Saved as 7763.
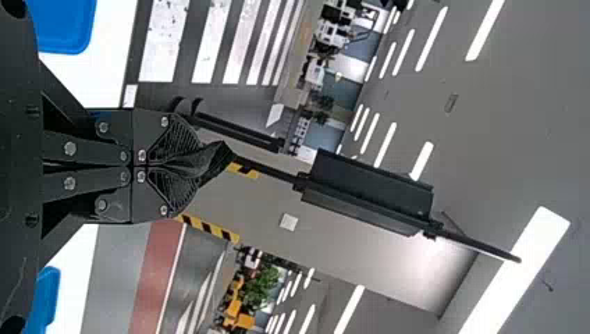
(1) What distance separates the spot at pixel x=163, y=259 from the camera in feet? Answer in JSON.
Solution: {"value_ft": 11.0}
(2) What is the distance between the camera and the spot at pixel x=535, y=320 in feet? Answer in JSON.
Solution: {"value_ft": 5.5}
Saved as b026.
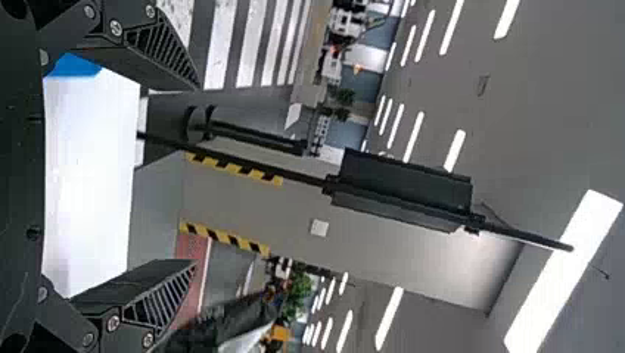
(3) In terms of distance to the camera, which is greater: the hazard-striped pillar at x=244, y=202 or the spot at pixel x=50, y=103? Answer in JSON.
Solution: {"value": "hazard-striped pillar at x=244, y=202"}
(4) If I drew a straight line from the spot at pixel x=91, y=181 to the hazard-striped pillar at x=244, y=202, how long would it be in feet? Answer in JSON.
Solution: {"value_ft": 6.6}
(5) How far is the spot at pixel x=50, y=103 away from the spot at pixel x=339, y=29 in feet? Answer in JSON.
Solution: {"value_ft": 27.7}
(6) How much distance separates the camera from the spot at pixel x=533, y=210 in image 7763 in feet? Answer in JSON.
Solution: {"value_ft": 6.5}
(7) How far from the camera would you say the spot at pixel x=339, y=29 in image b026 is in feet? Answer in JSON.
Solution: {"value_ft": 26.1}
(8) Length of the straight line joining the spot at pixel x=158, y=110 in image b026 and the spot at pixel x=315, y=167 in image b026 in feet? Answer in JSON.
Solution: {"value_ft": 3.9}
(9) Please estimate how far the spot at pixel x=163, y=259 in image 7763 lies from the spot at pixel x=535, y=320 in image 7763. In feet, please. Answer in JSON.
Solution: {"value_ft": 10.8}
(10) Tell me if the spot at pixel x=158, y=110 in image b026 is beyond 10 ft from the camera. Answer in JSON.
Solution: {"value": false}
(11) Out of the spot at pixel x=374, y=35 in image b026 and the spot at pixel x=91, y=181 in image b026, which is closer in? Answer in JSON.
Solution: {"value": "spot at pixel x=91, y=181 in image b026"}
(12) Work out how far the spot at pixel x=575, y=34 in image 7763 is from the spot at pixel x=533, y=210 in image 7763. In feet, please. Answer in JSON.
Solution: {"value_ft": 4.5}
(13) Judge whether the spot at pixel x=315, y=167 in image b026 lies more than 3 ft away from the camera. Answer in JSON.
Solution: {"value": true}
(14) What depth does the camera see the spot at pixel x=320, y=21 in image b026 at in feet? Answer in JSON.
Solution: {"value_ft": 20.5}
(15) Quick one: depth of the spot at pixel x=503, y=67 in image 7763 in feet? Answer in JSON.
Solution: {"value_ft": 9.7}
